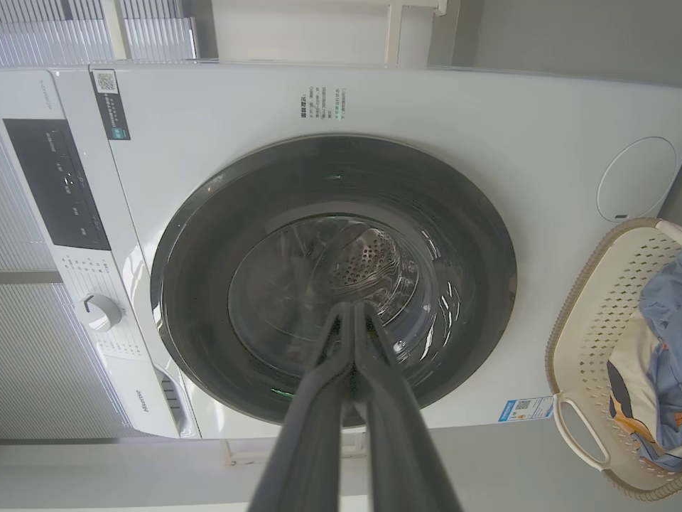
From this vantage point, how far off is the spot at (643, 235)? Use centimetres. A rough figure will do.
41
i need the depth for the spot at (81, 460)
Use centimetres. A rough figure will do.
203
Let me know the depth of the spot at (231, 429). Use centimetres. A rough figure will do.
62
How far does the camera sit from the spot at (660, 468)? Use centimetres. A rough figure will do.
38
Could you figure out which of the spot at (359, 174) and the spot at (116, 268) is farther away?
spot at (116, 268)
I'd like the distance from the camera to the spot at (388, 167). Use centimetres. A rough figure will do.
38
